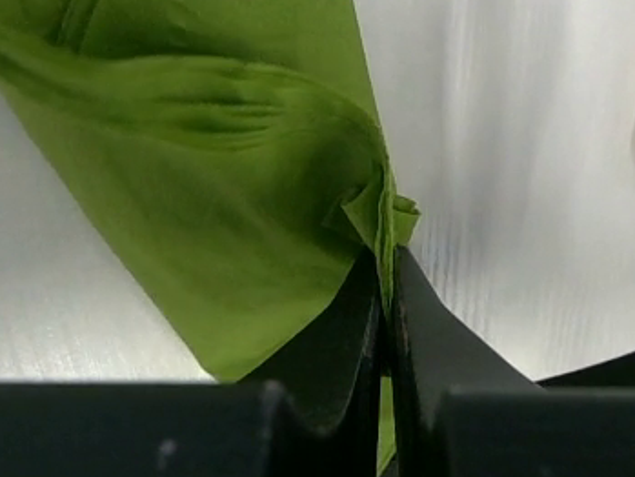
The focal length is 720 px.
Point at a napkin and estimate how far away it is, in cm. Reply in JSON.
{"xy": [179, 97], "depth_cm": 13.6}
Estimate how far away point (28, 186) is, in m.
0.131
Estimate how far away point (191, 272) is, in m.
0.158
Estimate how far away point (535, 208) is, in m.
0.237
